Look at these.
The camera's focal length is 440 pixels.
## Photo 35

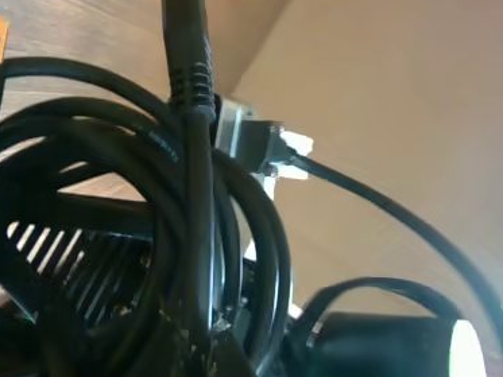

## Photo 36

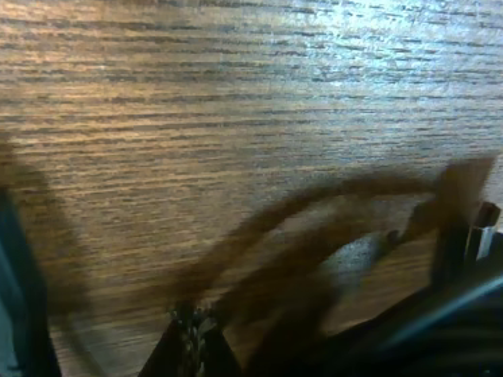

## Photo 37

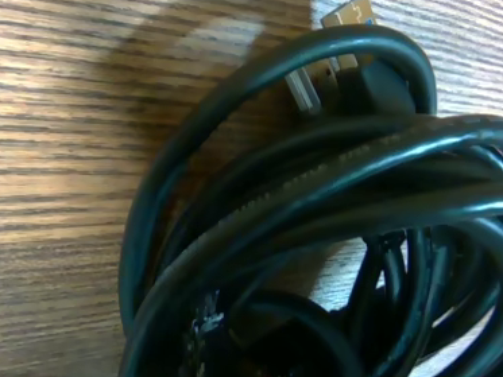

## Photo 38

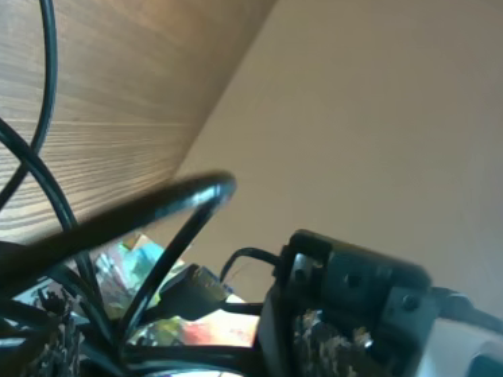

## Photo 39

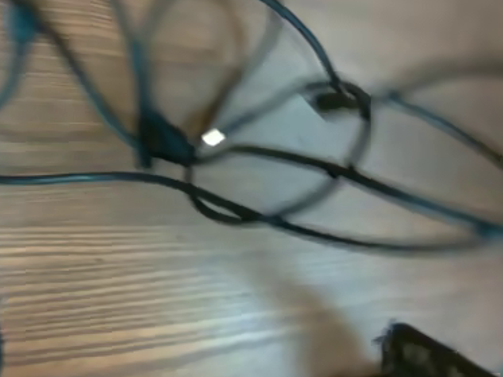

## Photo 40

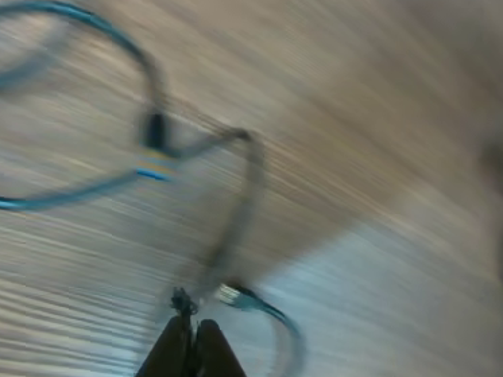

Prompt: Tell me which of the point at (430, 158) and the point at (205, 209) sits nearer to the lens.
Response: the point at (205, 209)

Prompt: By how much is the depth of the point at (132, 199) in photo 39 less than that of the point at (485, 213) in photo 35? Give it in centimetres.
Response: 53.5 cm

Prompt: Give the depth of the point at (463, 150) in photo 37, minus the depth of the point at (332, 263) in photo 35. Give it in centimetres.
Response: -83.2 cm

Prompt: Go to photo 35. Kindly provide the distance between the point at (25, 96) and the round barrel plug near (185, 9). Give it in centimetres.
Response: 19.2 cm

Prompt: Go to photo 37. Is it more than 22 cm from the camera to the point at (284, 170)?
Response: no

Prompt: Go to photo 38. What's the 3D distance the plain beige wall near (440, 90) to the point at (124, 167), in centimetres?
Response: 56.8 cm

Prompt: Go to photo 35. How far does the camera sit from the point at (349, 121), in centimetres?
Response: 84.6 cm

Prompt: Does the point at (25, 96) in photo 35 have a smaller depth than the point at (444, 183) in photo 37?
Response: no

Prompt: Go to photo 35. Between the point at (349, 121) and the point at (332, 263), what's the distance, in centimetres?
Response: 28.6 cm

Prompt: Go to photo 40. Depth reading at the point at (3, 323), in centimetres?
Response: 22.8 cm

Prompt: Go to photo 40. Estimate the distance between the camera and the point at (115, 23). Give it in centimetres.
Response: 22.8 cm

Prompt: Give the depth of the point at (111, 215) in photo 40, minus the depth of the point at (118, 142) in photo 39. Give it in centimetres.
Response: -4.6 cm

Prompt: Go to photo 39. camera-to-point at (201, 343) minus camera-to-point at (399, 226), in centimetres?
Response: -8.7 cm

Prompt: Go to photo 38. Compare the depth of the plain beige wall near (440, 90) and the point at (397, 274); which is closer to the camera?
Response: the point at (397, 274)

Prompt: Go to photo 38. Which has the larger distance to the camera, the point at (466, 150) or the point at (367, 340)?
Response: the point at (466, 150)

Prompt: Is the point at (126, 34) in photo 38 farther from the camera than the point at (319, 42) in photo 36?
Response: yes

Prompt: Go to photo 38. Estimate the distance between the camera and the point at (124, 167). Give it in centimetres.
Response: 63.7 cm

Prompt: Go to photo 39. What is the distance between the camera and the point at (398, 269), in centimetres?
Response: 51.1 cm

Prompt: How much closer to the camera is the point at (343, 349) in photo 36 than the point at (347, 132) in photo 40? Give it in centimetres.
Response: 24.6 cm

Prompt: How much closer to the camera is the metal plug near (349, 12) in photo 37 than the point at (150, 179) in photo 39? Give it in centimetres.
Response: 21.3 cm

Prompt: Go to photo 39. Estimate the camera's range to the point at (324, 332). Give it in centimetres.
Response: 48.2 cm

